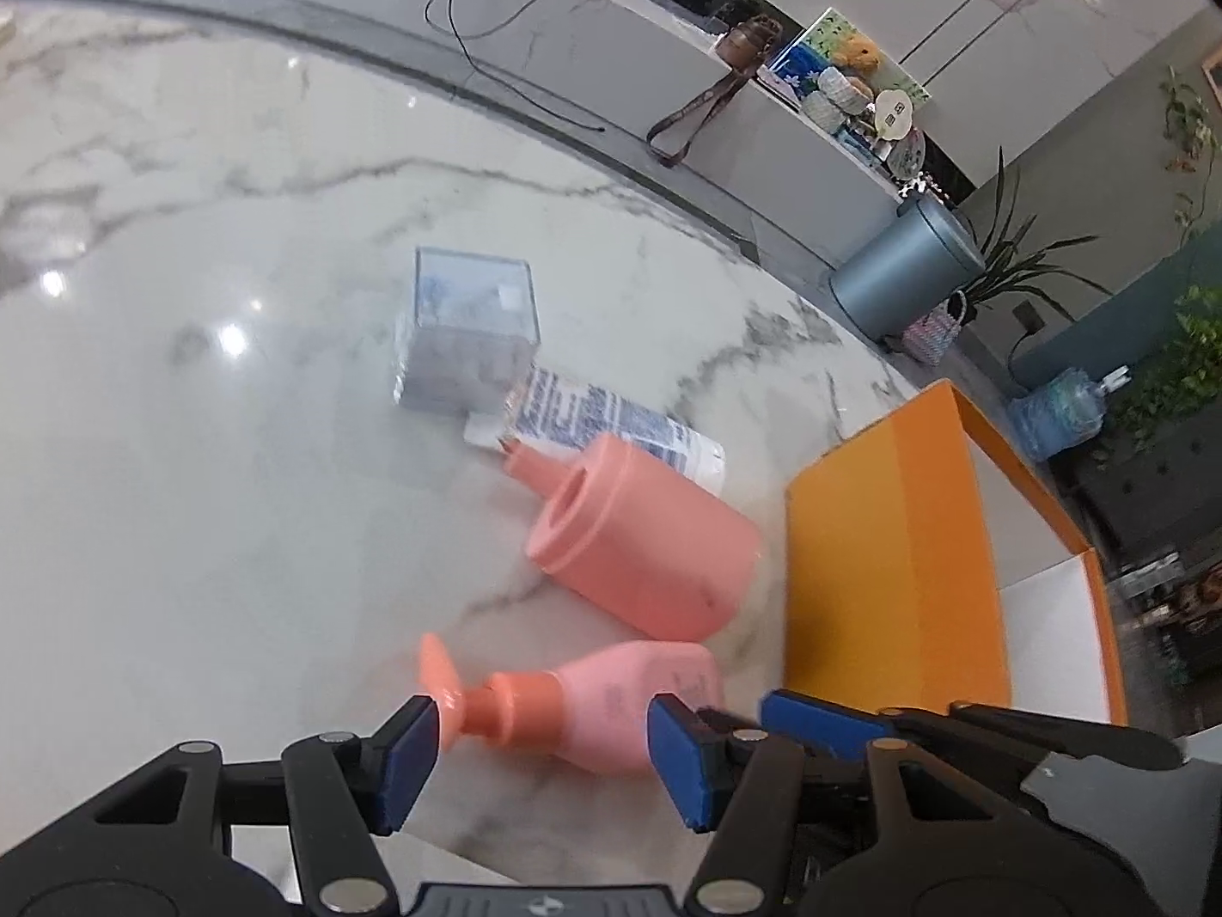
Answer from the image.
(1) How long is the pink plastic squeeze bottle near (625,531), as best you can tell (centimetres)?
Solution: around 10.5 centimetres
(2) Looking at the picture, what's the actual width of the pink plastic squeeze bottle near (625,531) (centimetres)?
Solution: About 5.6 centimetres across.
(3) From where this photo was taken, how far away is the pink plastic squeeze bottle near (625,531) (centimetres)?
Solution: About 21.0 centimetres.
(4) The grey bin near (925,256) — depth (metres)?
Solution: It's 1.273 metres away.
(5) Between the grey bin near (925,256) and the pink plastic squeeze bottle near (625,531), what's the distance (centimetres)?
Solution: About 159.7 centimetres.
